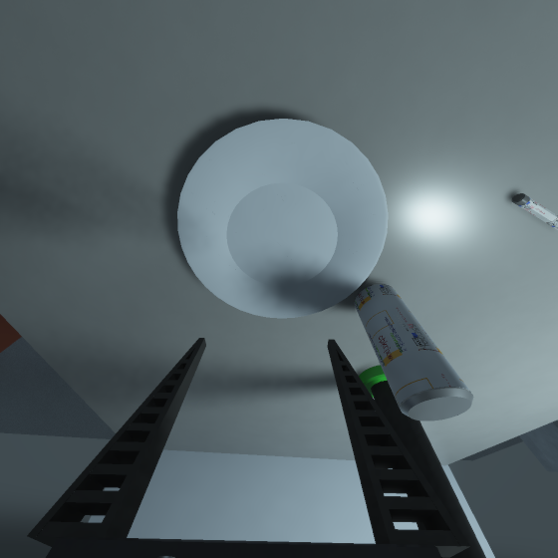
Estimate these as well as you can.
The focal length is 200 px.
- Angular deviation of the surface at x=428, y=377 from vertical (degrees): 0
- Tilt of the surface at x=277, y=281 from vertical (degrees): 89
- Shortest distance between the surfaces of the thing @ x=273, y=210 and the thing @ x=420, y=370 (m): 0.017
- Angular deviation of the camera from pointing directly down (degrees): 35
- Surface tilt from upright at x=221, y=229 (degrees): 70
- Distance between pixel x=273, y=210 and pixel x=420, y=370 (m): 0.188
